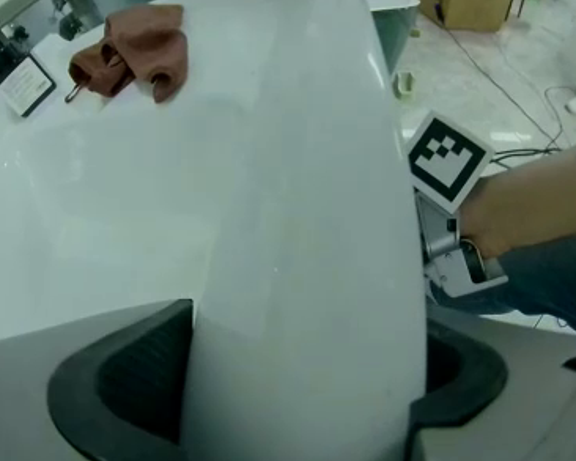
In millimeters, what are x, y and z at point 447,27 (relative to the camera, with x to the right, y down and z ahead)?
(1240, -1484, 1192)

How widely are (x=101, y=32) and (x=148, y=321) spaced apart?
15.51 inches

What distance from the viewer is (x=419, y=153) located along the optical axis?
168mm

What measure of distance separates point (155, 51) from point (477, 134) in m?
1.303

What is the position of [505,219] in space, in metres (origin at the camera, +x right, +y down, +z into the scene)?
(0.173, -0.002, 0.151)

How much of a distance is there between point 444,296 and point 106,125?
320 millimetres

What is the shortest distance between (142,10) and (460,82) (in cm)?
155.8

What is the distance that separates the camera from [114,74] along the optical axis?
13.1cm

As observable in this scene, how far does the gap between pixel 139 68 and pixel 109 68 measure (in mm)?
40

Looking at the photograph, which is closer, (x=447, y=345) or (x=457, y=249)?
(x=447, y=345)

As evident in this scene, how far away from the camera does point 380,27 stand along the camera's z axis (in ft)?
1.218

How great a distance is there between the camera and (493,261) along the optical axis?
0.172 metres

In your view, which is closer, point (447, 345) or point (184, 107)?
point (447, 345)

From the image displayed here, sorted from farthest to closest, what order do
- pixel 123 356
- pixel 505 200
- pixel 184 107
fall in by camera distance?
1. pixel 505 200
2. pixel 184 107
3. pixel 123 356

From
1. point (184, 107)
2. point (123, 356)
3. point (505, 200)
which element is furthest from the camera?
point (505, 200)

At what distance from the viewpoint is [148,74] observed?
4.43 inches

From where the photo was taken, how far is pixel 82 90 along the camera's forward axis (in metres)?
0.157

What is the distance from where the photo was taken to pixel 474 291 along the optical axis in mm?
186

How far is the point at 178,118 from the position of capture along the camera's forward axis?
126 millimetres

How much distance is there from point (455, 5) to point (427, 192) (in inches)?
82.20

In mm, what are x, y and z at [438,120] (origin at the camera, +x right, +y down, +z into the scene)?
(121, -84, 157)

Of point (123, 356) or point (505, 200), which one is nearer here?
point (123, 356)

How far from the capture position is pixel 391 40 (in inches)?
16.27
